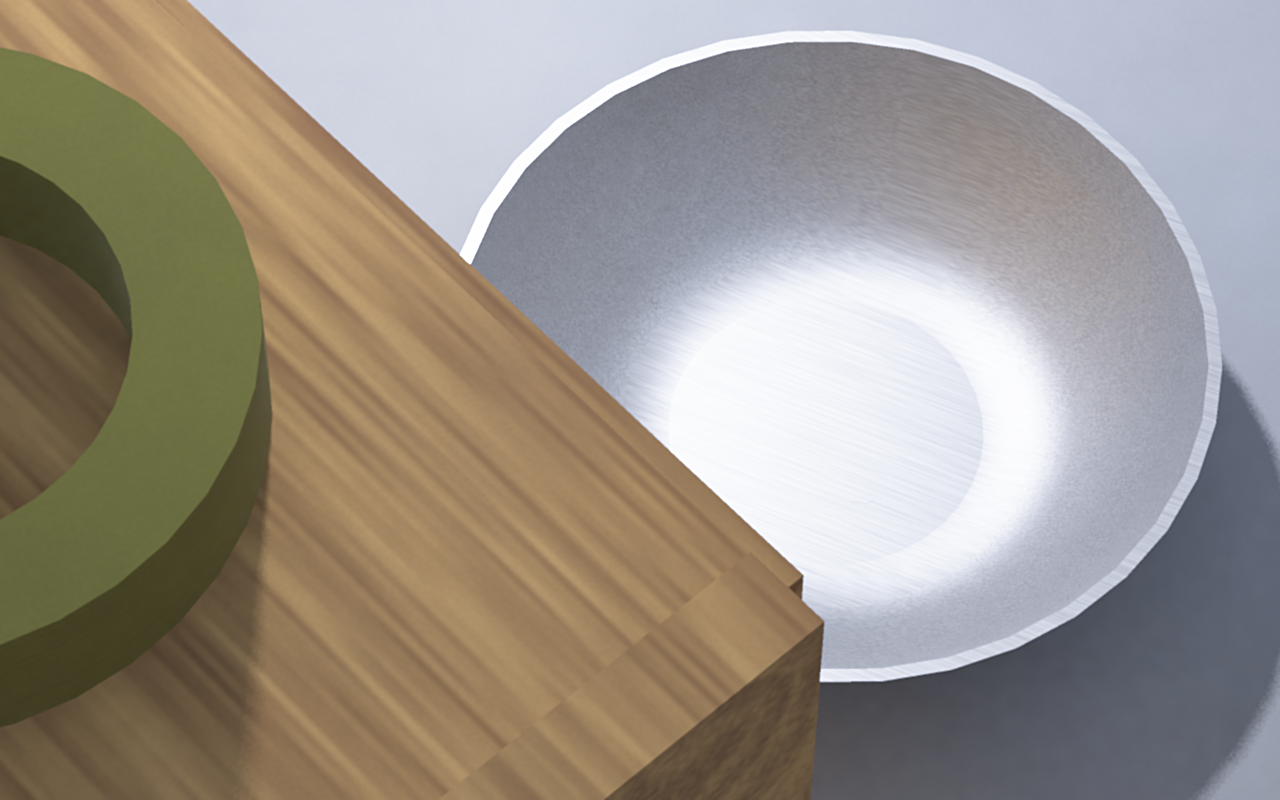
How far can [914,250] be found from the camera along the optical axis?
3.416 ft

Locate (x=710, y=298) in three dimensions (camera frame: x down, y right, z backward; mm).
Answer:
(-24, 16, -1037)

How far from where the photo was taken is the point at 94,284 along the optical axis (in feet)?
2.35

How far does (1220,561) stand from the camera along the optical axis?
100.5 cm

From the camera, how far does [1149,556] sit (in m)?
1.00

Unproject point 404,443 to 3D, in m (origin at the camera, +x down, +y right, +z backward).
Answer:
(0.007, -0.037, -0.702)

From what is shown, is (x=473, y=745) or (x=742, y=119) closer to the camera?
(x=473, y=745)

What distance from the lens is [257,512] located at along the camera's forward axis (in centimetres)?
69.5

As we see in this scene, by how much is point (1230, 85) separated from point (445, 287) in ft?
1.32

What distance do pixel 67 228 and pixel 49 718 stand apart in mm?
83

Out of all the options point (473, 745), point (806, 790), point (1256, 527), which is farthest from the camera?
point (1256, 527)

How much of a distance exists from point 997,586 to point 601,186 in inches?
5.25

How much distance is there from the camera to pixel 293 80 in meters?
1.08

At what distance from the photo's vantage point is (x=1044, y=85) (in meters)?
1.08

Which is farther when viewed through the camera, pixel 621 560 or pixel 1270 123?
pixel 1270 123

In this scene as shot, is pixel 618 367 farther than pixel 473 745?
Yes

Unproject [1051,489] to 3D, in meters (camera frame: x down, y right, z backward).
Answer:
(0.020, 0.093, -1.005)

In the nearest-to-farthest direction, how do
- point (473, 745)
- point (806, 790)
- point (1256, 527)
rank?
point (473, 745), point (806, 790), point (1256, 527)

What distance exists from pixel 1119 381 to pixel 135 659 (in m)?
0.38

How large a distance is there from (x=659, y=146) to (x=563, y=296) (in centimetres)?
4.3

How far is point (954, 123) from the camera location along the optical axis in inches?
40.78

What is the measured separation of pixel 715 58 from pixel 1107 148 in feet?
0.30

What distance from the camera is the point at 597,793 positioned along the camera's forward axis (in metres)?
0.67
